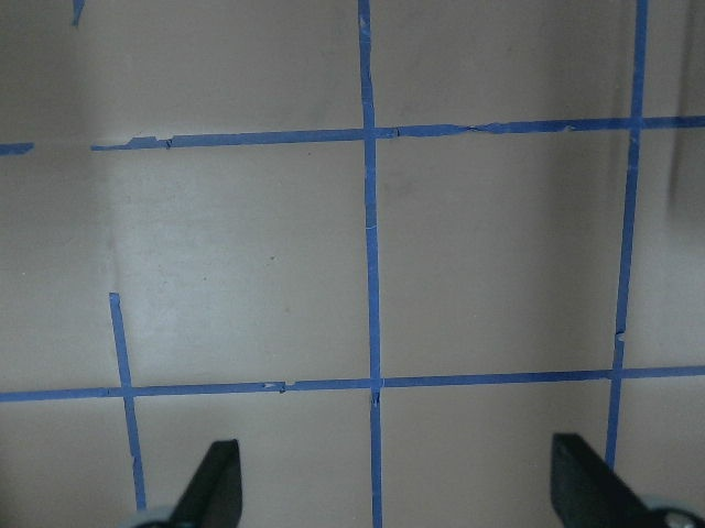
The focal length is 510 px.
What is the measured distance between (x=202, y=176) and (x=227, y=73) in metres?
0.094

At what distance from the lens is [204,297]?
49.0cm

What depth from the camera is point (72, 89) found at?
1.476 ft

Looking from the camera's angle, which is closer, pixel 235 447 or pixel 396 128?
pixel 235 447

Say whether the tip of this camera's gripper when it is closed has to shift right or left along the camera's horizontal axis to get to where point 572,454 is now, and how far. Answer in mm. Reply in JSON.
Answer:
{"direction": "right", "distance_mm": 44}

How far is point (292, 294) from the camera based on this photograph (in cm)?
48.9

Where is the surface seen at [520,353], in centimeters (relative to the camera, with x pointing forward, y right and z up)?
(50.3, 16.2, -8.8)

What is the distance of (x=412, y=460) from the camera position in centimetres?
52.6

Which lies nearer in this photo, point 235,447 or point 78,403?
point 235,447

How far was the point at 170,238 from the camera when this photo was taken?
0.478 meters

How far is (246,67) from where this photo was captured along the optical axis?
44.8cm

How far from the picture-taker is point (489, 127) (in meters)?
0.458

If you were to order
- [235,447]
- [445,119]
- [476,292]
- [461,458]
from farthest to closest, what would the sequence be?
1. [461,458]
2. [476,292]
3. [445,119]
4. [235,447]

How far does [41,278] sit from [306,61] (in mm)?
321

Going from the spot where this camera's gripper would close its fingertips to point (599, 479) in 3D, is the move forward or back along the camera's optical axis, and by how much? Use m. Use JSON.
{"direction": "back", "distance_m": 0.041}

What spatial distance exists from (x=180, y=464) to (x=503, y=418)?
334mm

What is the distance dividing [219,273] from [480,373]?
27.2 centimetres

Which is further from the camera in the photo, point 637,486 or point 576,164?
point 637,486

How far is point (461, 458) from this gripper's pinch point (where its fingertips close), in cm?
40.4

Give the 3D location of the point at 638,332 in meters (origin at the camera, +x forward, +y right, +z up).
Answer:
(0.499, 0.277, -0.067)

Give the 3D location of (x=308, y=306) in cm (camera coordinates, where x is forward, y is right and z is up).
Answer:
(49.2, -4.4, -4.1)

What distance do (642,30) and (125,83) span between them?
0.454 meters

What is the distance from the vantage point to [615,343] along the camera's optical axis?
501mm

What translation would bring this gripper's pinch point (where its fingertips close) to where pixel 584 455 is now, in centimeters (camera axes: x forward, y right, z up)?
(-3.1, 4.6, 0.9)

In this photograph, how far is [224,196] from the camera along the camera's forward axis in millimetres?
470

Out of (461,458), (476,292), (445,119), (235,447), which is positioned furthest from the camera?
(461,458)

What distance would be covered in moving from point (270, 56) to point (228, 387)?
1.033 feet
